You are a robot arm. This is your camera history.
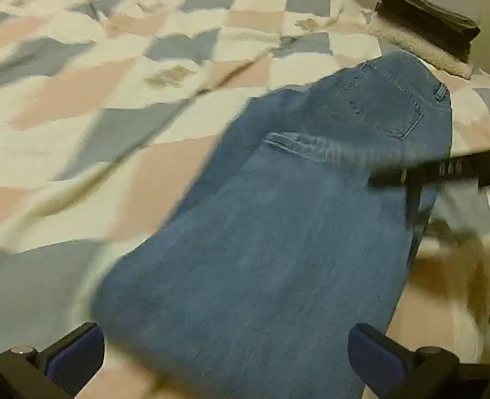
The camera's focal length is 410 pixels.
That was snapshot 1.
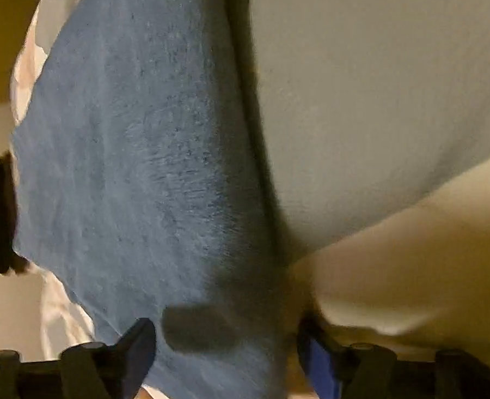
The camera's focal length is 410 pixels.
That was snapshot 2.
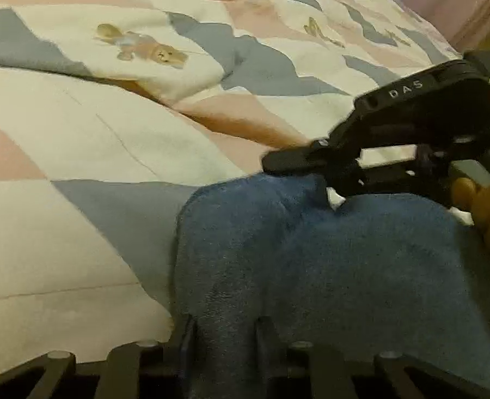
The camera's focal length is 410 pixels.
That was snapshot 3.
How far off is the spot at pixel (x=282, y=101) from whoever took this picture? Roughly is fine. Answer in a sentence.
In this image, the depth of the spot at pixel (x=282, y=101) is roughly 0.38 m.
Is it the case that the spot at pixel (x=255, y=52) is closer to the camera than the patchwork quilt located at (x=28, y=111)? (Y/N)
N
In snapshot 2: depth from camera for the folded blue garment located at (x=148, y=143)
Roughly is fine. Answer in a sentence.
Measured from the camera, the folded blue garment located at (x=148, y=143) is 0.13 m away.
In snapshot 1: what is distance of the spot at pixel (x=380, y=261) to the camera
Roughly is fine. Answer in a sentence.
From the look of it, the spot at pixel (x=380, y=261) is 0.36 m from the camera.
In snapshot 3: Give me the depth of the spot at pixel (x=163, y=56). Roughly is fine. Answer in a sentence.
The distance between the camera and the spot at pixel (x=163, y=56) comes out to 0.32 m.
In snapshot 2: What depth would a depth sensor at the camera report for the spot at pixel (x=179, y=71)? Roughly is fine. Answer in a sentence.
The distance between the camera and the spot at pixel (x=179, y=71) comes out to 0.11 m.
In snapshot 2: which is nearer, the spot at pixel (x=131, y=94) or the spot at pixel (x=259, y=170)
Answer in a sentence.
Between the spot at pixel (x=131, y=94) and the spot at pixel (x=259, y=170), the one more in the foreground is the spot at pixel (x=259, y=170).
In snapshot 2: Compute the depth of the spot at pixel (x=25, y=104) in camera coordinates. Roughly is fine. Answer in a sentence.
The spot at pixel (x=25, y=104) has a depth from the camera of 0.55 m.
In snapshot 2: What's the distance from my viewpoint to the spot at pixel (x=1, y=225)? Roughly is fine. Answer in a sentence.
Measured from the camera, the spot at pixel (x=1, y=225) is 0.75 m away.
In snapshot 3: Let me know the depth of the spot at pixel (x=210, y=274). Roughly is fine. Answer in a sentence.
The estimated depth of the spot at pixel (x=210, y=274) from the camera is 0.18 m.
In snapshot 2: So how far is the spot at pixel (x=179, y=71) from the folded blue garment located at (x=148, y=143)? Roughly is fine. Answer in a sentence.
The estimated distance from the folded blue garment located at (x=148, y=143) to the spot at pixel (x=179, y=71) is 0.03 m.
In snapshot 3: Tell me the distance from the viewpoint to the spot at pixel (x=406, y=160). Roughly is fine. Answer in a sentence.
The z-distance from the camera to the spot at pixel (x=406, y=160) is 0.26 m.
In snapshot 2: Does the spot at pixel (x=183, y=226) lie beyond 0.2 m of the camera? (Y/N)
N
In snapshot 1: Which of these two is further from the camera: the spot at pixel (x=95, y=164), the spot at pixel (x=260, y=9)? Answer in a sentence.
When the spot at pixel (x=95, y=164) and the spot at pixel (x=260, y=9) are compared by camera distance, the farther is the spot at pixel (x=260, y=9).
